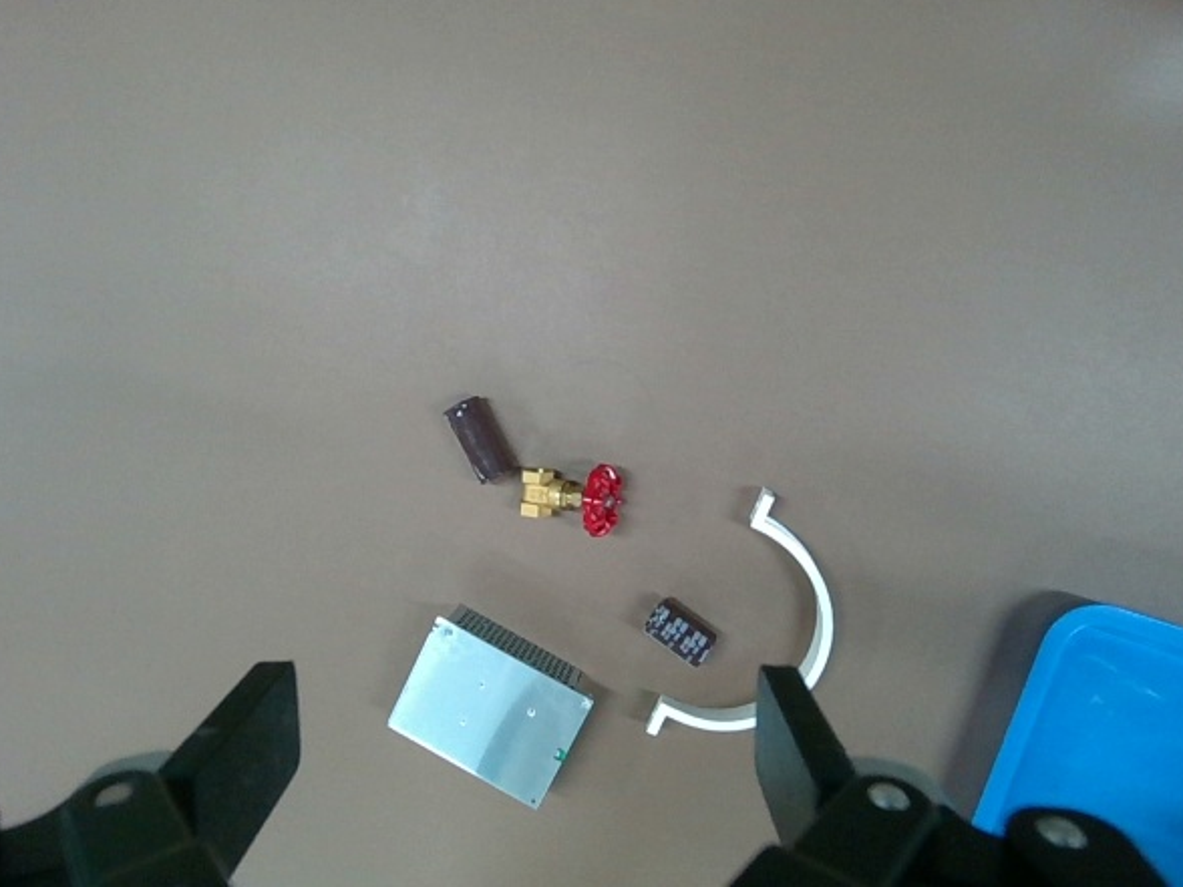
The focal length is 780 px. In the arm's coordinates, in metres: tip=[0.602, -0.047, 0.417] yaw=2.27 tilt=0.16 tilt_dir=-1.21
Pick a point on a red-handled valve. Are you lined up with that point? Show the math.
Red-handled valve: at (602, 489)
Spot straight below the gripper: (646, 474)
Error right in the image ≈ -0.029 m
Error up in the image ≈ -0.006 m
Image right, in the arm's axes = (cos(yaw), sin(yaw)) = (cos(2.27), sin(2.27)) = (-0.644, 0.765)
Image up, in the arm's axes = (-sin(yaw), cos(yaw)) = (-0.765, -0.644)
Move = error right × image right + error up × image up = -0.029 × (-0.644, 0.765) + (-0.006) × (-0.765, -0.644) = (0.023, -0.018) m
Target = tip + move = (0.602, -0.047) + (0.023, -0.018) = (0.625, -0.065) m
Length of the move = √(0.023² + (-0.018)²) = 0.029 m
Lined up (within 0.02 m)? 0.029 ≥ 0.02, so no
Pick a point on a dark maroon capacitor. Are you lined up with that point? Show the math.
Dark maroon capacitor: at (473, 423)
Spot straight below the gripper: (646, 474)
Error right in the image ≈ -0.125 m
Error up in the image ≈ 0.041 m
Image right, in the arm's axes = (cos(yaw), sin(yaw)) = (cos(2.27), sin(2.27)) = (-0.644, 0.765)
Image up, in the arm's axes = (-sin(yaw), cos(yaw)) = (-0.765, -0.644)
Move = error right × image right + error up × image up = -0.125 × (-0.644, 0.765) + 0.041 × (-0.765, -0.644) = (0.049, -0.122) m
Target = tip + move = (0.602, -0.047) + (0.049, -0.122) = (0.651, -0.169) m
Length of the move = √(0.049² + (-0.122)²) = 0.131 m
Lined up (within 0.02 m)? 0.131 ≥ 0.02, so no
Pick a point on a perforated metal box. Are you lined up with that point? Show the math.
Perforated metal box: at (495, 704)
Spot straight below the gripper: (646, 474)
Error right in the image ≈ -0.111 m
Error up in the image ≈ -0.166 m
Image right, in the arm's axes = (cos(yaw), sin(yaw)) = (cos(2.27), sin(2.27)) = (-0.644, 0.765)
Image up, in the arm's axes = (-sin(yaw), cos(yaw)) = (-0.765, -0.644)
Move = error right × image right + error up × image up = -0.111 × (-0.644, 0.765) + (-0.166) × (-0.765, -0.644) = (0.198, 0.022) m
Target = tip + move = (0.602, -0.047) + (0.198, 0.022) = (0.800, -0.025) m
Length of the move = √(0.198² + 0.022²) = 0.199 m
Lined up (within 0.02 m)? 0.199 ≥ 0.02, so no
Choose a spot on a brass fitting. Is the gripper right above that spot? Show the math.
Brass fitting: at (550, 493)
Spot straight below the gripper: (646, 474)
Error right in the image ≈ -0.069 m
Error up in the image ≈ -0.010 m
Image right, in the arm's axes = (cos(yaw), sin(yaw)) = (cos(2.27), sin(2.27)) = (-0.644, 0.765)
Image up, in the arm's axes = (-sin(yaw), cos(yaw)) = (-0.765, -0.644)
Move = error right × image right + error up × image up = -0.069 × (-0.644, 0.765) + (-0.010) × (-0.765, -0.644) = (0.052, -0.046) m
Target = tip + move = (0.602, -0.047) + (0.052, -0.046) = (0.654, -0.093) m
Length of the move = √(0.052² + (-0.046)²) = 0.069 m
Lined up (within 0.02 m)? 0.069 ≥ 0.02, so no
